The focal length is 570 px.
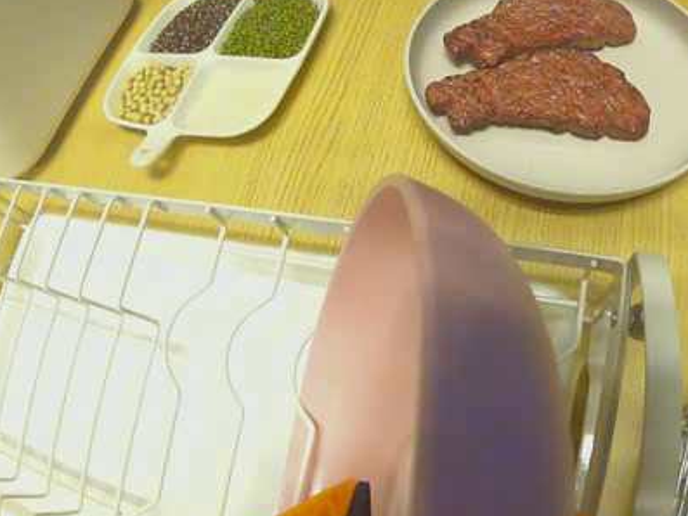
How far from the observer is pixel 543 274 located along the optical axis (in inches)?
10.92

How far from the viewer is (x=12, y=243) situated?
37.5cm

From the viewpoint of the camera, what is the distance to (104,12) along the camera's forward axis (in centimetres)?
42.1

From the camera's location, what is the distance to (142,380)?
30.8 centimetres

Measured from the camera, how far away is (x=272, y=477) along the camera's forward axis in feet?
0.878

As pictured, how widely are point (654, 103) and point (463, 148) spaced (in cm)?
12.7

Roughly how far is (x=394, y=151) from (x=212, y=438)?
0.215 metres

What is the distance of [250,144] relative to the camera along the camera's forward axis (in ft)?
1.200

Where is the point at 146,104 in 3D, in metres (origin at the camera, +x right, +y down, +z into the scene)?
(-0.151, -0.129, 0.394)

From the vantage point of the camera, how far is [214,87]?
1.261 feet

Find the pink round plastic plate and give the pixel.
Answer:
(437, 449)

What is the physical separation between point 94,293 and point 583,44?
36.4 centimetres

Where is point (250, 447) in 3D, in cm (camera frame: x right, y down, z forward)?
(-5.1, 11.1, 27.7)

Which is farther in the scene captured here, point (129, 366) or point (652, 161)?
point (129, 366)

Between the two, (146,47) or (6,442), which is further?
(146,47)

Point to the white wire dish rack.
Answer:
(64,381)

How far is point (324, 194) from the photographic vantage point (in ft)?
1.096

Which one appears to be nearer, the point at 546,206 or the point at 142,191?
the point at 546,206

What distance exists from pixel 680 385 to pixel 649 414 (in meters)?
0.013
